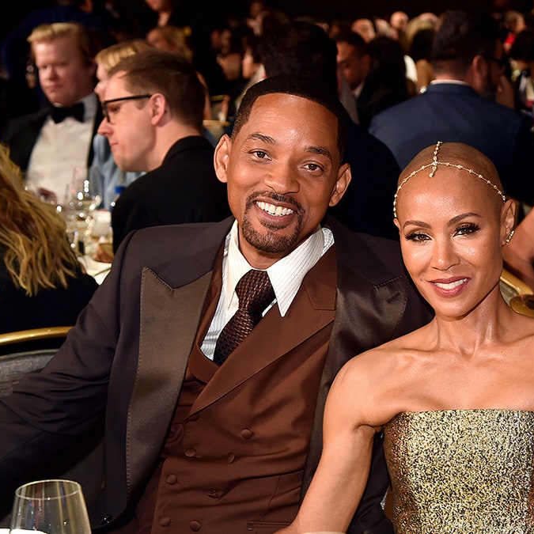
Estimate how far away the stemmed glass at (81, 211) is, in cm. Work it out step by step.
Opposite edges: (82, 170), (73, 250)
Real size ≈ 34.1 cm
Apparent size = sqrt((82 - 73)^2 + (250 - 170)^2) = 81 px
Focal length ≈ 980 px
Depth = focal length * real size / apparent size = 980 * 34.1 / 81 = 412.6 cm
